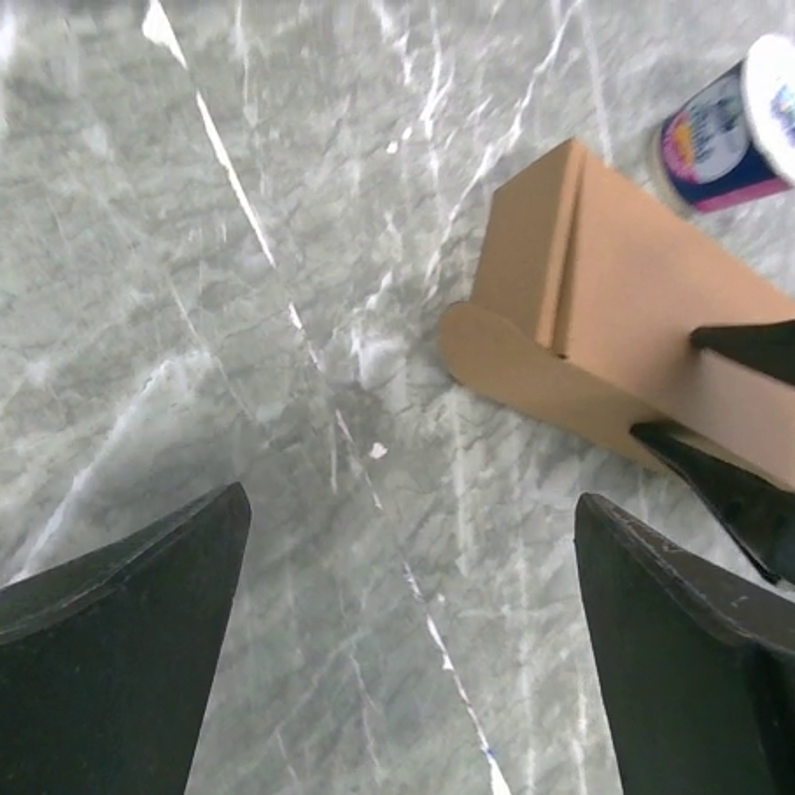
From the yogurt cup, is the gripper toward the right or left edge of the image?
a. right b. left
Answer: b
In the frame, which way do you look from the box at 596,284 to find the lid: down or up?
a. down b. up
Answer: b
Which way must the box at 596,284 move to reach the yogurt cup, left or right?
a. left b. right
Answer: b
For the box at 596,284 to end up at the lid, does it shift right or left?
a. right b. left
Answer: a
